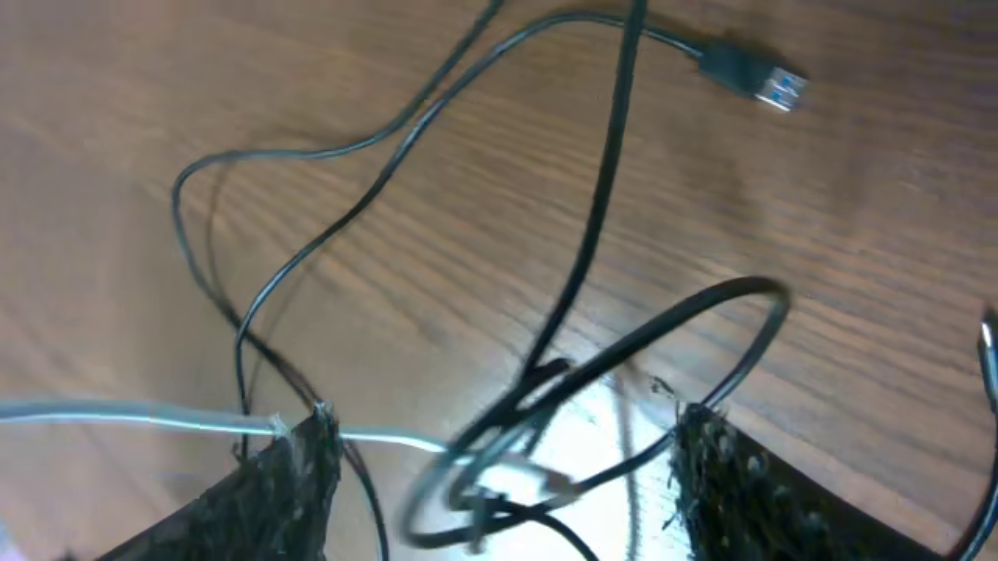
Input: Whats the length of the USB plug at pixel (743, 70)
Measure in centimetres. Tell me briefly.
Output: close to 4 centimetres
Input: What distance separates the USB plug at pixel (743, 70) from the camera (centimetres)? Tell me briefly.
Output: It's roughly 20 centimetres from the lens.
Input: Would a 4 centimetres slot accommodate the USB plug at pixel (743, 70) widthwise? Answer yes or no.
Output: yes
